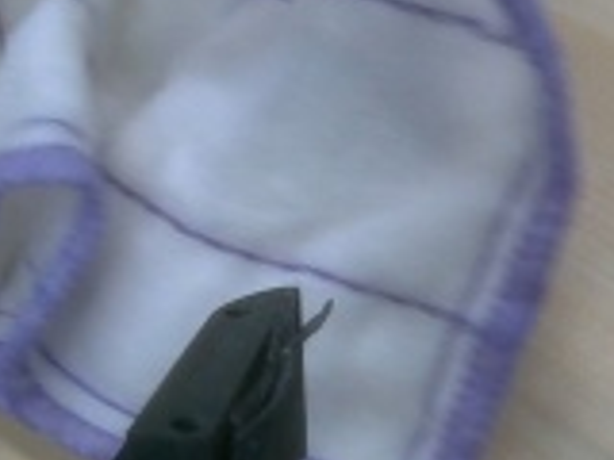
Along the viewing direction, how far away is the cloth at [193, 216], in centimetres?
Approximately 17.7 centimetres
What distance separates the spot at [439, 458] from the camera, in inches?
Approximately 5.4 inches
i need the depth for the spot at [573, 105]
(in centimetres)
Approximately 16.8 centimetres
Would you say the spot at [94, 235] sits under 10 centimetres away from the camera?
No
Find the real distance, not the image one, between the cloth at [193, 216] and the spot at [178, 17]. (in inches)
Approximately 2.2 inches
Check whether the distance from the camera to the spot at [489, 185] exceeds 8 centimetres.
Yes
